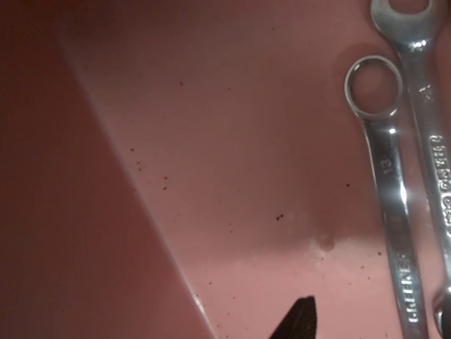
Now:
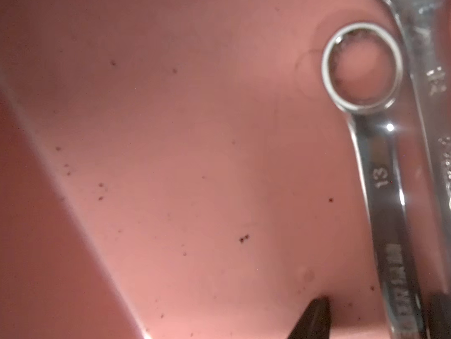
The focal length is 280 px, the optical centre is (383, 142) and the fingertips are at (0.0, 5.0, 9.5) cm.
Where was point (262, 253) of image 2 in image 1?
[294, 228]
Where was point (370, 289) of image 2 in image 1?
[378, 254]
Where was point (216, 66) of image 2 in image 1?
[262, 85]
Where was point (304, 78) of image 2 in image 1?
[328, 93]
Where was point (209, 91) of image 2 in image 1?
[255, 104]
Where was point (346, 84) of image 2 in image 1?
[361, 98]
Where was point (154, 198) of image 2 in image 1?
[208, 188]
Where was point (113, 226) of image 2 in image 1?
[173, 211]
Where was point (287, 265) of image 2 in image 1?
[313, 237]
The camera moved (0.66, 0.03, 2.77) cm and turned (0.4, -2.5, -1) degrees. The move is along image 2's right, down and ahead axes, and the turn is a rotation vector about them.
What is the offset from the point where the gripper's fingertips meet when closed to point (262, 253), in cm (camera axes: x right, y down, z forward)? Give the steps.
In image 1: (294, 228)
Lens distortion: small
Corrected for the turn = (294, 228) rotated by (-0.4, 2.5, 1) degrees = (306, 228)
Parallax in x = 306 - 262 = 44 px
Pixels from centre = 306 - 383 = -77 px
Depth = (focal length * move right - pixels from centre * move ahead) / parallax = (280 * 0.66 - (-77) * 2.77) / 44 = (184.8 - (-213.29)) / 44 = 398.09 / 44 = 9.0 cm
Right of the camera: about -3.9 cm
Down from the camera: about 3.4 cm
Offset = (right, down, depth) - fingertips = (-3.9, 3.4, 9.0) - (0.0, 5.0, 9.5) = (-3.9, -1.6, -0.5) cm
Between the fingers? maybe
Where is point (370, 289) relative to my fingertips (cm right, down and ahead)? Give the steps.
In image 1: (378, 254)
Lens distortion: small
Corrected for the turn = (378, 254) rotated by (-0.4, 2.5, 1) degrees = (388, 256)
Parallax in y = 256 - 289 = -33 px
Pixels from centre = 256 - 142 = 114 px
Depth = (focal length * move down - pixels from centre * move ahead) / parallax = (280 * 0.03 - 114 * 2.77) / (-33) = (8.4 - 315.78) / (-33) = -307.38 / (-33) = 9.3 cm
Right of the camera: about -0.4 cm
Down from the camera: about 4.6 cm
Offset = (right, down, depth) - fingertips = (-0.4, 4.6, 9.3) - (0.0, 5.0, 9.5) = (-0.4, -0.4, -0.2) cm
Between the fingers? yes
